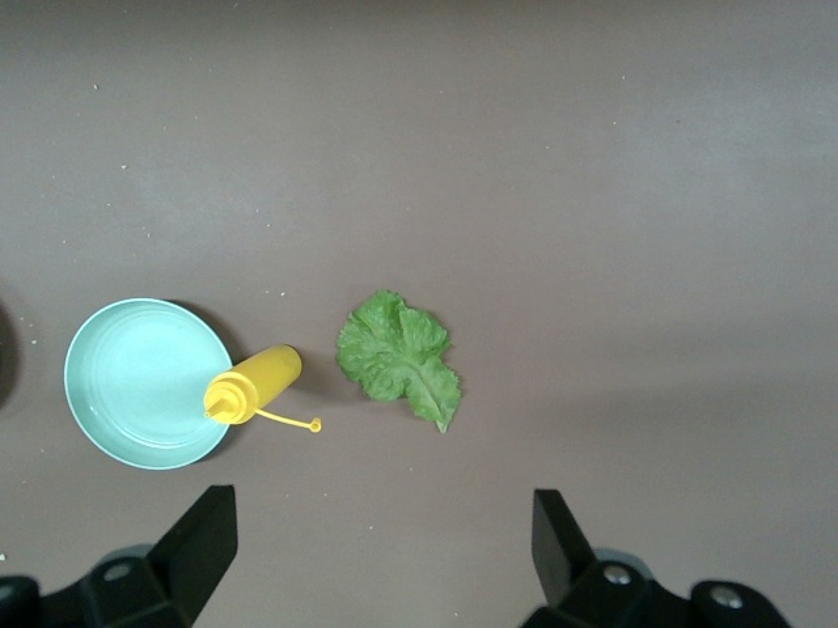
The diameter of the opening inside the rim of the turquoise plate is 0.179 meters.
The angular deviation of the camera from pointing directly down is 8°.
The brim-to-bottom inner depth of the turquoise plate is 0.018 meters.
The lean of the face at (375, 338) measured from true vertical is 79°.
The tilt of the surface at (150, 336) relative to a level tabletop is 2°.
